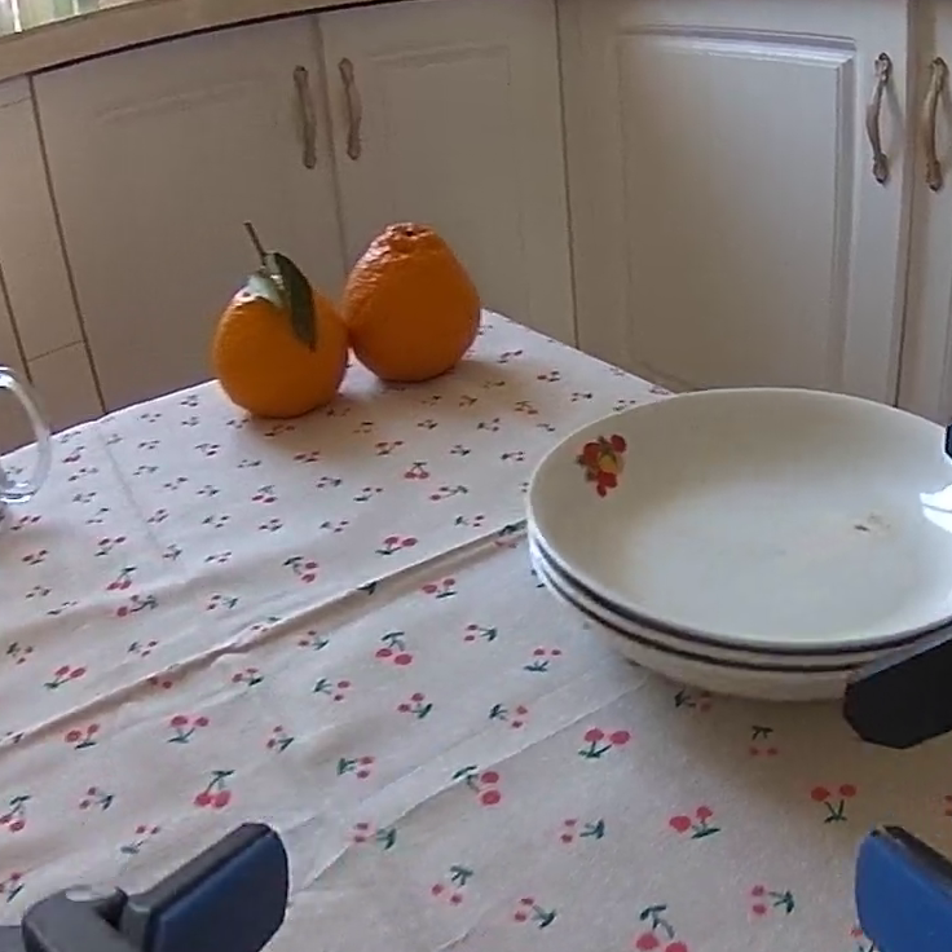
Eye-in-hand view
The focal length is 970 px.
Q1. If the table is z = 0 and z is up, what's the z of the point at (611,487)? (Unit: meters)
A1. It's 0.024m up.

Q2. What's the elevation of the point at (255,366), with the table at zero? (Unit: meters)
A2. Its height is 0.036m.

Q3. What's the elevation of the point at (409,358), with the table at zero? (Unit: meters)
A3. It's 0.017m up.

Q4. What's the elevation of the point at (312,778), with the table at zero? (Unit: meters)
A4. Its height is 0.000m.

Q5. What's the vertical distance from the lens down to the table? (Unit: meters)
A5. The camera is at 0.212m.

